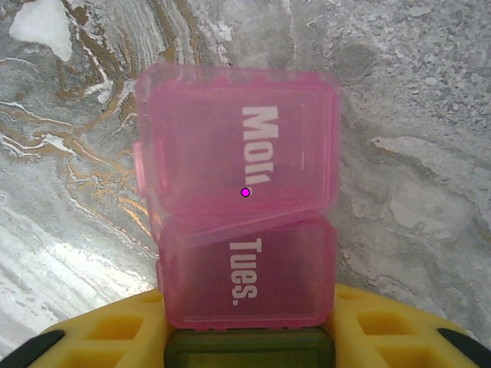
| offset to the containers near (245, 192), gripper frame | left: 0.1 centimeters / up: 4.4 centimeters / back: 1.3 centimeters |
